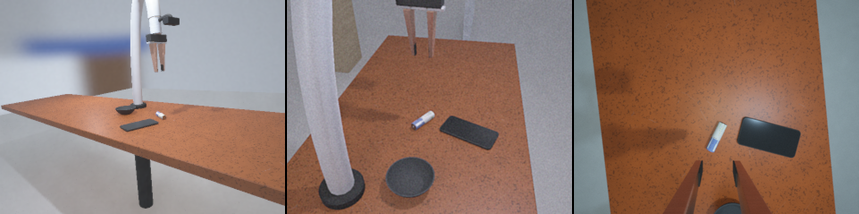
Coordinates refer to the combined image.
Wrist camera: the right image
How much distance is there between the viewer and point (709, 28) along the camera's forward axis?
0.355 meters

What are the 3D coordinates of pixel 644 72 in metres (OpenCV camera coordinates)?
(-0.174, -0.083, 0.357)

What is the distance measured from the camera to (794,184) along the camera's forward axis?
359 mm

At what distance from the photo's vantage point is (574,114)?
985mm

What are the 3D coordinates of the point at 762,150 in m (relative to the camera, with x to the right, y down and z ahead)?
(0.112, 0.106, 0.358)

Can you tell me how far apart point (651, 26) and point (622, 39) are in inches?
2.99

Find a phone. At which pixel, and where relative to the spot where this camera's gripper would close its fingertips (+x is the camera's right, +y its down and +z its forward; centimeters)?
(768, 137), offset (12.2, 0.7, 18.8)

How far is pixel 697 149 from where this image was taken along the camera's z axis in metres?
0.359

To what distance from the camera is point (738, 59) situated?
0.355 metres

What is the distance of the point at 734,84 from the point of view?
14.03 inches

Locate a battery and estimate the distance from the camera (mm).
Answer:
(716, 137), 338 mm

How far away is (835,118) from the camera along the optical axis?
97.4 cm

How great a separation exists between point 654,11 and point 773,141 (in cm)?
41.8

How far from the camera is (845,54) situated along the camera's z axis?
967 mm

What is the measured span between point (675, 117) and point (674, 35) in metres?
0.197

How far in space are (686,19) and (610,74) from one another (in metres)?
0.227

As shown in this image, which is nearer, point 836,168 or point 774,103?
point 774,103

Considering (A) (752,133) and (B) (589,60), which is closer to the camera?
(A) (752,133)
